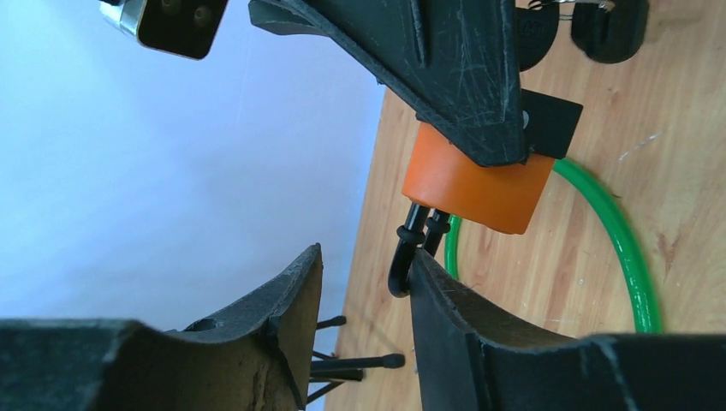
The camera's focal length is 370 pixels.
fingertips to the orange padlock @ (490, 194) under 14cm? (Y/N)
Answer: Y
